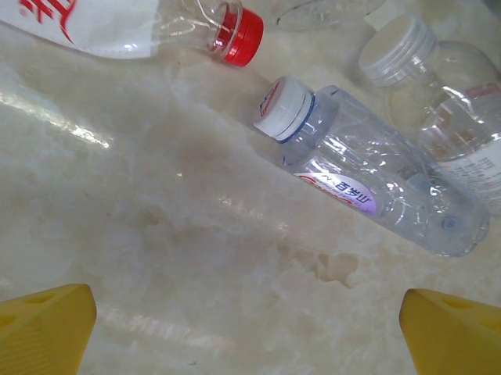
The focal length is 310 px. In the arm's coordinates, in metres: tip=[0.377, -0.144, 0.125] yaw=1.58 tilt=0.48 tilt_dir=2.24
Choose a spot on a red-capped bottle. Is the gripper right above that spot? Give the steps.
Red-capped bottle: pixel (156, 23)
Going straight down, the gripper lands at: (181, 217)
Gap right in the image ≈ -0.015 m
Gap up in the image ≈ 0.102 m
Image right, in the arm's axes = (cos(yaw), sin(yaw)) = (cos(1.58), sin(1.58)) = (-0.009, 1.000)
Image up, in the arm's axes = (-sin(yaw), cos(yaw)) = (-1.000, -0.009)
Move = gap right × image right + gap up × image up = -0.015 × (-0.009, 1.000) + 0.102 × (-1.000, -0.009) = (-0.102, -0.016) m
New position = tip + move = (0.377, -0.144) + (-0.102, -0.016) = (0.275, -0.160) m
Distance to move = √((-0.102)² + (-0.016)²) = 0.103 m
Lined up (within 0.02 m)? 0.103 ≥ 0.02, so no
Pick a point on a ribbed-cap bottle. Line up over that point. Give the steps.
Ribbed-cap bottle: pixel (438, 101)
Going straight down, the gripper lands at: (181, 217)
Gap right in the image ≈ 0.148 m
Gap up in the image ≈ 0.072 m
Image right, in the arm's axes = (cos(yaw), sin(yaw)) = (cos(1.58), sin(1.58)) = (-0.009, 1.000)
Image up, in the arm's axes = (-sin(yaw), cos(yaw)) = (-1.000, -0.009)
Move = gap right × image right + gap up × image up = 0.148 × (-0.009, 1.000) + 0.072 × (-1.000, -0.009) = (-0.073, 0.147) m
New position = tip + move = (0.377, -0.144) + (-0.073, 0.147) = (0.304, 0.003) m
Distance to move = √((-0.073)² + 0.147²) = 0.164 m
Lined up before moving (within 0.02 m)? 0.164 ≥ 0.02, so no
